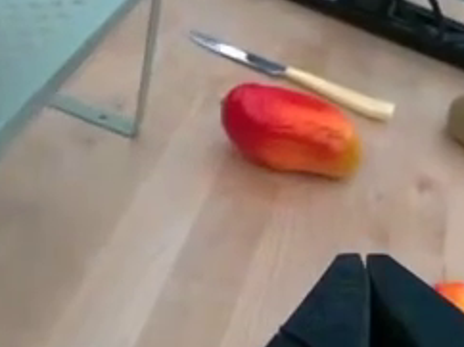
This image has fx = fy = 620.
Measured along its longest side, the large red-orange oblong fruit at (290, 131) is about 10.8 cm.
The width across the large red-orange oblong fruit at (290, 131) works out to 6.1 cm.
